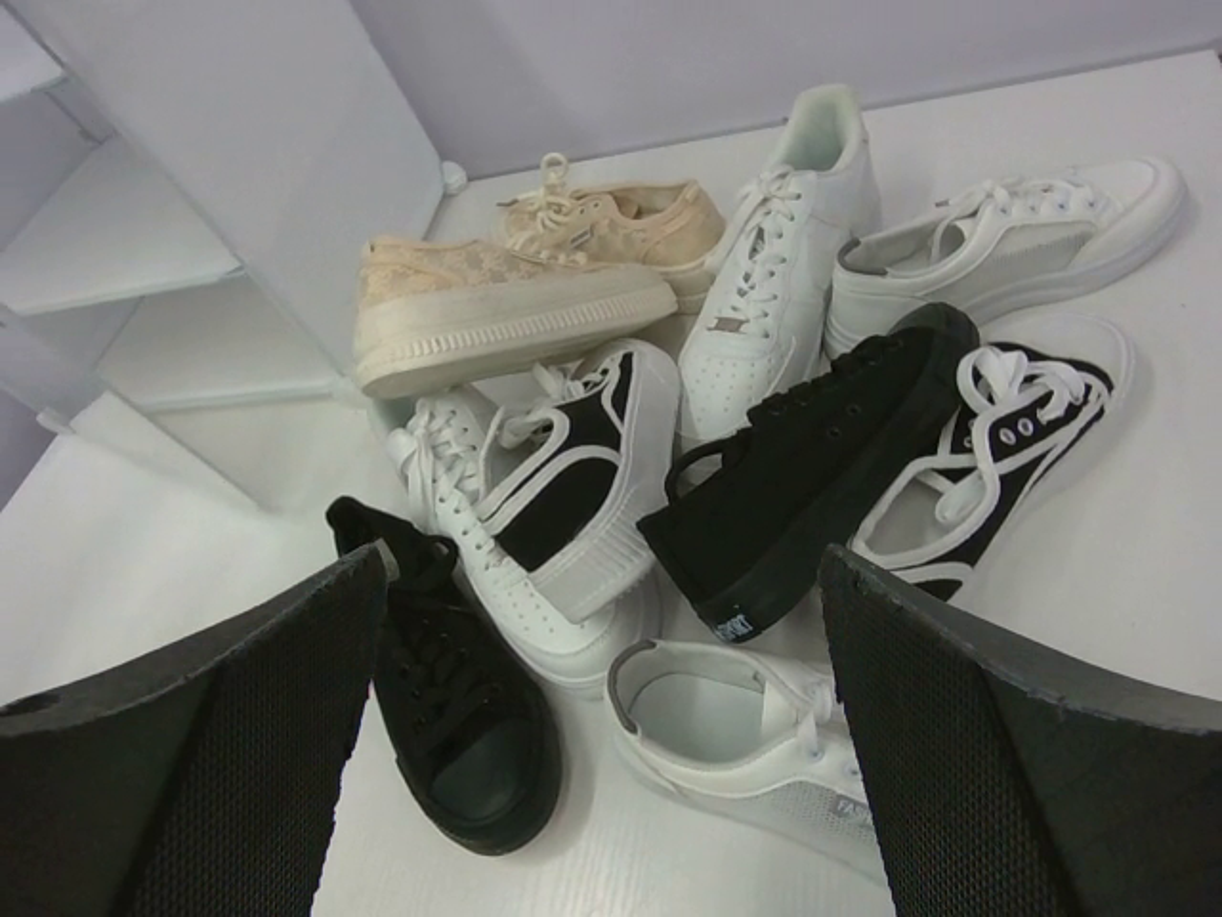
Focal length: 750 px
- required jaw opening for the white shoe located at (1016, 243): 8.5 centimetres.
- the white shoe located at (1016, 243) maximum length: 22.9 centimetres.
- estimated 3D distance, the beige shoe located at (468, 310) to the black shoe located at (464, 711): 22.5 centimetres.
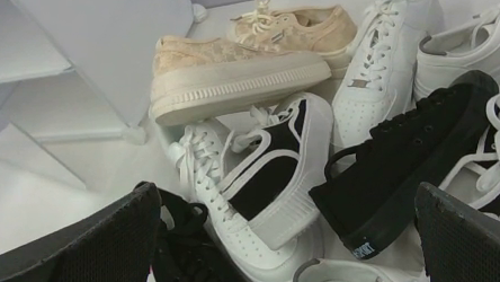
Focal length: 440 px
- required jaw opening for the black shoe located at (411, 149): 7.2 centimetres.
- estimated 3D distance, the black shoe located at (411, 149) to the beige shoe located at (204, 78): 21.7 centimetres.
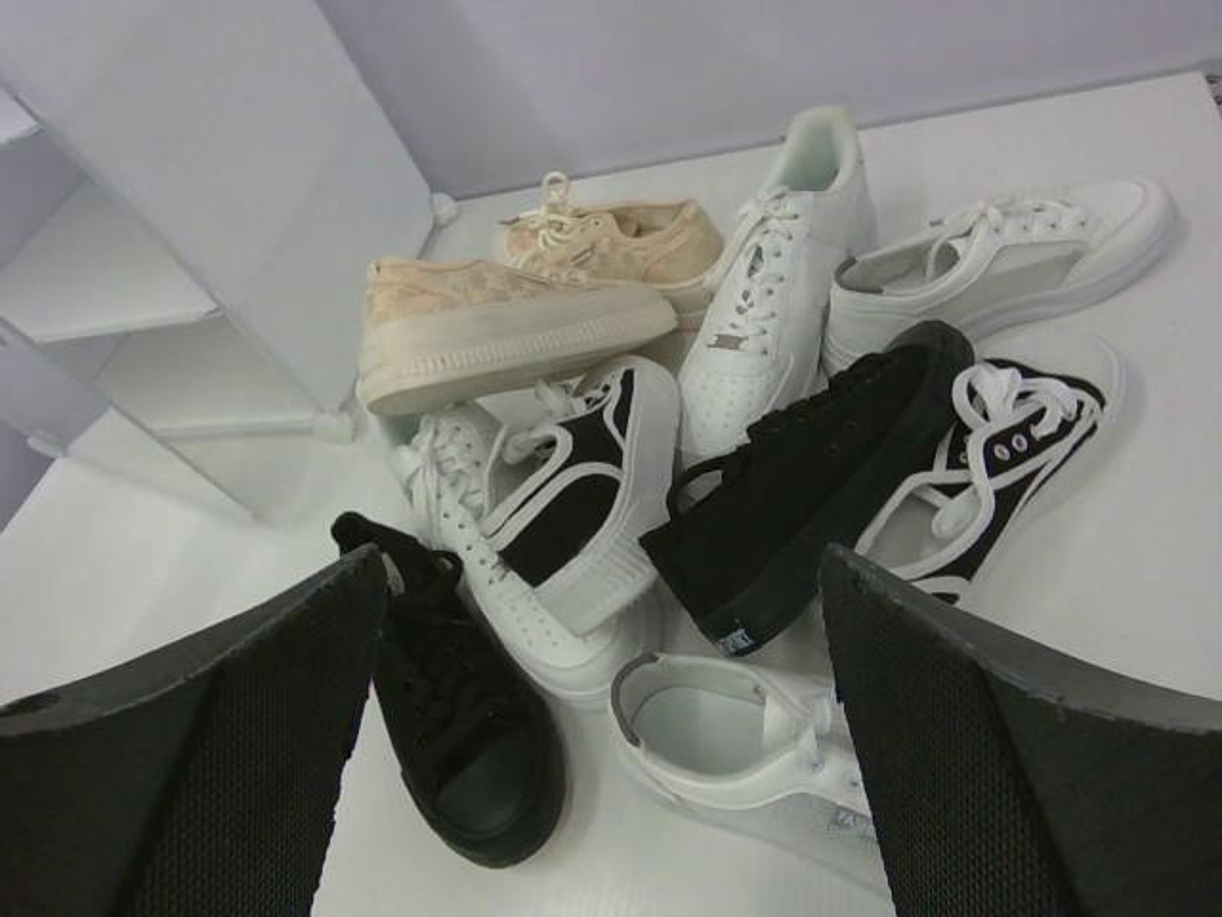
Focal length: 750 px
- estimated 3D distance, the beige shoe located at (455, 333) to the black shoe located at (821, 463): 21.7 centimetres.
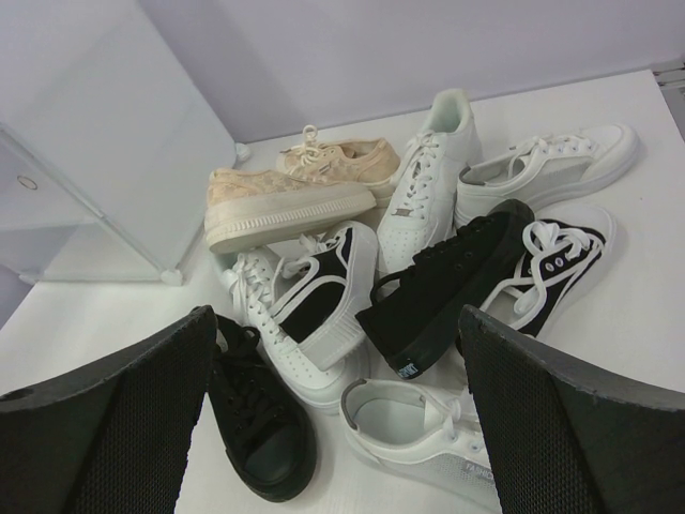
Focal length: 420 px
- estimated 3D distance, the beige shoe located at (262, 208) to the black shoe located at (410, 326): 20.9 centimetres.
